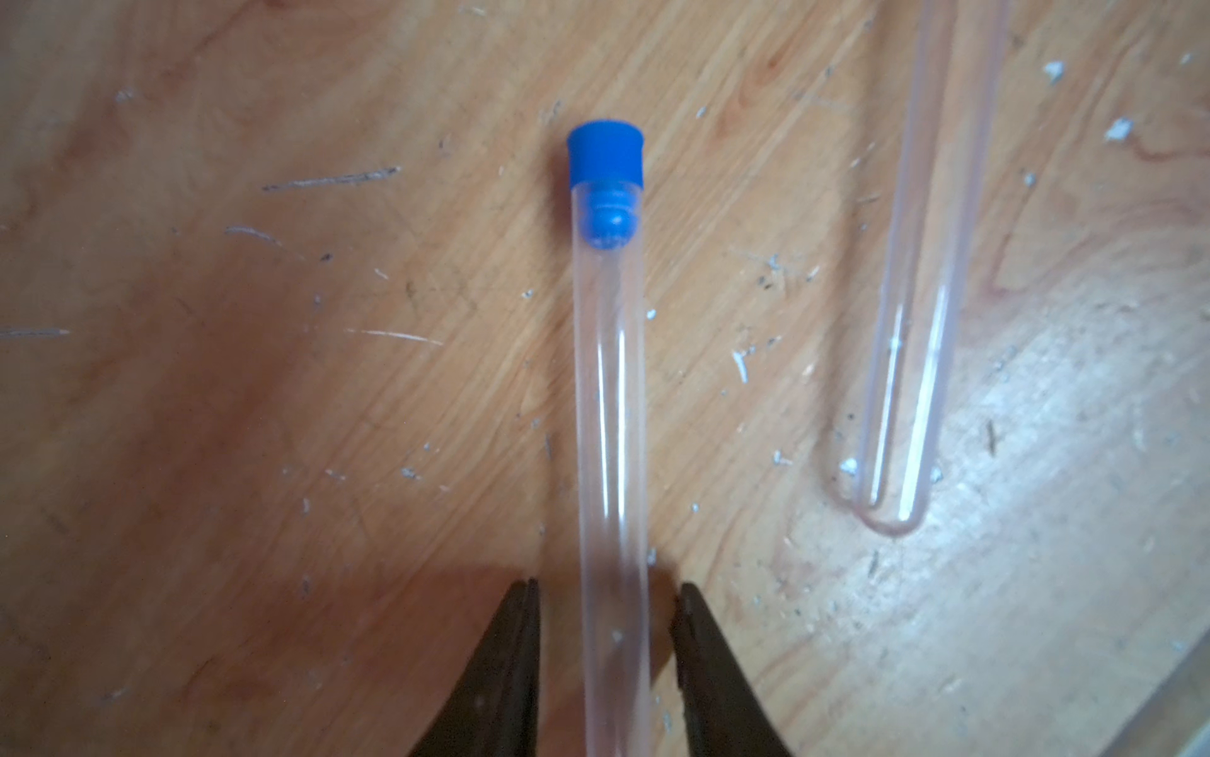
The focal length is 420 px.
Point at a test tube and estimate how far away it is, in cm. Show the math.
Pixel: (964, 29)
Edges: (886, 258), (966, 270)
Span in the image = sqrt((966 - 886)^2 + (270 - 258)^2) = 81 px
Actual span: about 1.7 cm
Distance = focal length * actual span / span in the image = 420 * 1.7 / 81 = 8.8 cm
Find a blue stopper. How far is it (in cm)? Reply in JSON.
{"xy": [607, 143], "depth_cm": 8.5}
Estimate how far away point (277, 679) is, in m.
0.103
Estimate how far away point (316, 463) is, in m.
0.102
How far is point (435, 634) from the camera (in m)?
0.100
